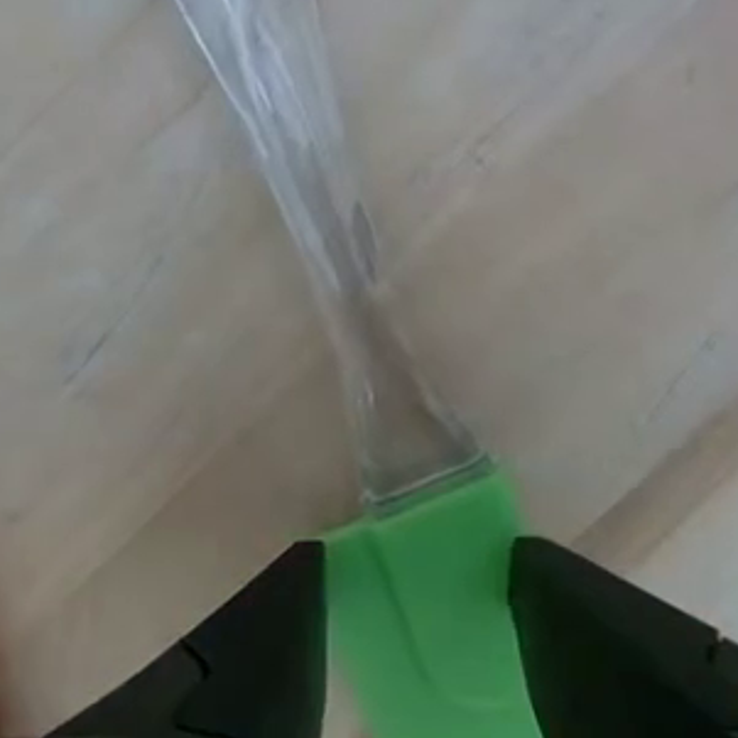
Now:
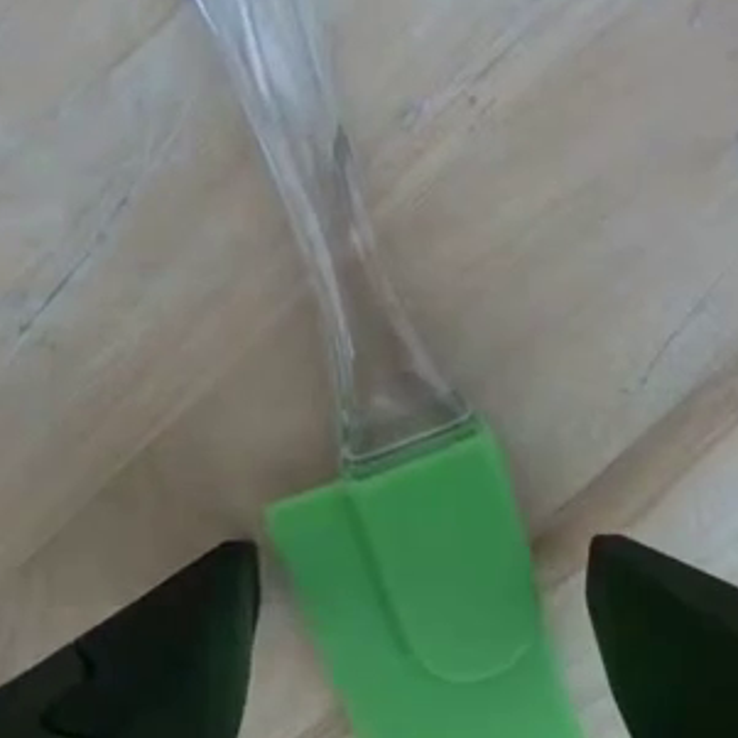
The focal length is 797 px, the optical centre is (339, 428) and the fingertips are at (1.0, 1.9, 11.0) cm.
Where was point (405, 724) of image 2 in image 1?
out of view
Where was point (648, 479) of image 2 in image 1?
[661, 512]
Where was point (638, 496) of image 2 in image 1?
[652, 528]
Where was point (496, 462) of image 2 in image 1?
[509, 498]
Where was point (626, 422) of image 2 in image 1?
[638, 457]
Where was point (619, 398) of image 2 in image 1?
[630, 433]
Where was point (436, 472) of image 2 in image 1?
[452, 510]
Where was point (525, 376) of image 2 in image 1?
[537, 416]
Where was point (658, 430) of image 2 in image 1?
[670, 464]
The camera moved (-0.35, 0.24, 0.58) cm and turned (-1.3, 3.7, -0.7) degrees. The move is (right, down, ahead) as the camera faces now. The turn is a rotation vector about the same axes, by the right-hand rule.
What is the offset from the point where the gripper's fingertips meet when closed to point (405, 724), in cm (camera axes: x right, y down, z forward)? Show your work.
Same point in image 1: out of view, so can't triangulate
Estimated depth ≈ 9.8 cm
Right of the camera = (x - centre x) · depth / focal length = (405 - 339) · 9.8 / 797 = 0.8 cm
Down from the camera = (y - centre y) · depth / focal length = (724 - 428) · 9.8 / 797 = 3.6 cm
From the fingertips = (right, down, depth) - fingertips = (0.8, 3.6, 9.8) - (1.0, 1.9, 11.0) = (-0.2, 1.7, -1.2) cm
Is that point where the fingertips would close? maybe
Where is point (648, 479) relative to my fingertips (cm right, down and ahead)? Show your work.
Same point in image 1: (661, 512)
Lens distortion: small
With the camera's turn undone = (661, 512) rotated by (1.3, -3.7, 0.7) degrees = (601, 496)
Shift in x = 601 - 648 = -47 px
Pixels from centre = 601 - 339 = 262 px
Depth = (focal length · move right - pixels from centre · move ahead) / shift = (797 · (-0.35) - 262 · 0.58) / (-47) = (-278.95 - 151.96) / (-47) = -430.91 / (-47) = 9.2 cm
Right of the camera = (x - centre x) · depth / focal length = (648 - 339) · 9.2 / 797 = 3.6 cm
Down from the camera = (y - centre y) · depth / focal length = (479 - 428) · 9.2 / 797 = 0.6 cm
From the fingertips = (right, down, depth) - fingertips = (3.6, 0.6, 9.2) - (1.0, 1.9, 11.0) = (2.6, -1.3, -1.8) cm
Is that point where the fingertips would close? no
